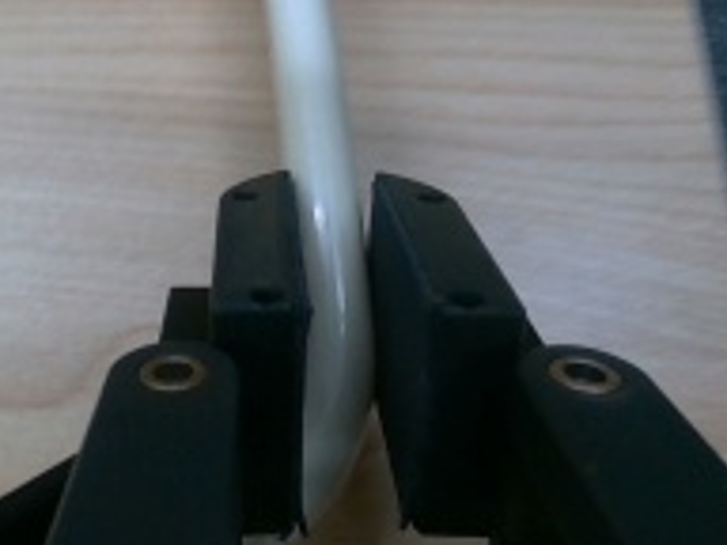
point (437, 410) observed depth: 7.9 centimeters.
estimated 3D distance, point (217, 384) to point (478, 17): 10.2 centimeters.
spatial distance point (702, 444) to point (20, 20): 12.7 centimeters.
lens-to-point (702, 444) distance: 6.7 centimeters.
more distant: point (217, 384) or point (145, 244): Point (145, 244).
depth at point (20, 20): 13.9 centimeters.
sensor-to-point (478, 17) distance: 14.8 centimeters.
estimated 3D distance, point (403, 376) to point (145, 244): 5.7 centimeters.
